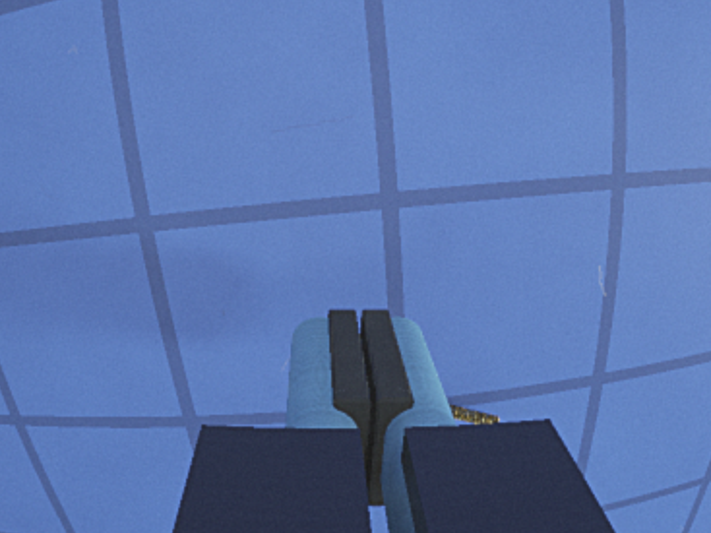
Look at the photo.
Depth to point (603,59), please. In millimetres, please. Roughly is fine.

121

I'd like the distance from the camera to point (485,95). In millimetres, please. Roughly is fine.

124

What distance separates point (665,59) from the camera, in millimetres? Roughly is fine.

121

